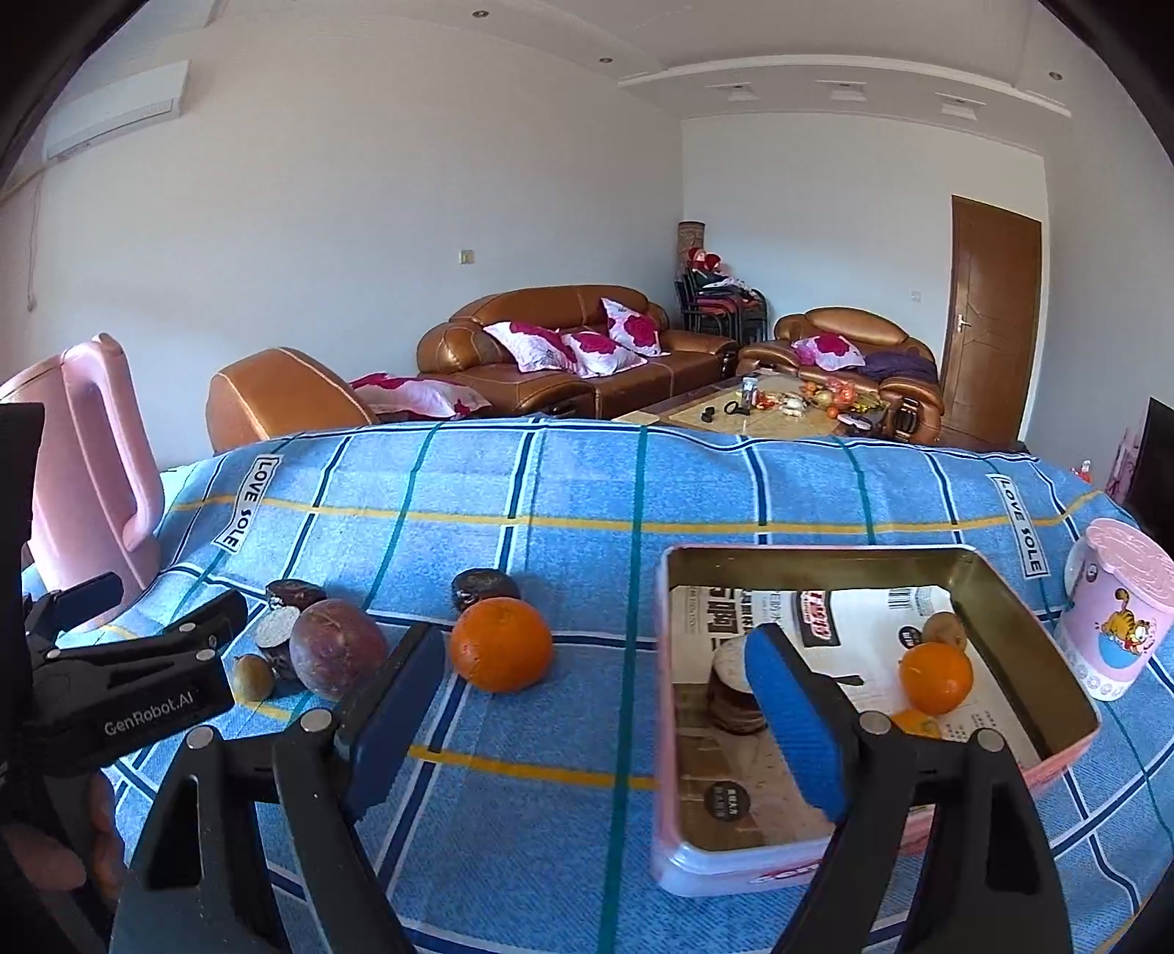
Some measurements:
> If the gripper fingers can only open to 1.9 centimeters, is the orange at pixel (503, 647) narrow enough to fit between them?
no
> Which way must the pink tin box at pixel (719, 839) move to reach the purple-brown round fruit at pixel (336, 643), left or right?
left
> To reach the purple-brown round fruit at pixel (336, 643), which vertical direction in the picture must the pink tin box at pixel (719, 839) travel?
up
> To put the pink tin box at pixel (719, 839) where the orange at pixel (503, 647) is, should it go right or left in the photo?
left
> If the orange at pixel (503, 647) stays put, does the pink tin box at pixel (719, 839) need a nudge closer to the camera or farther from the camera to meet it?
farther
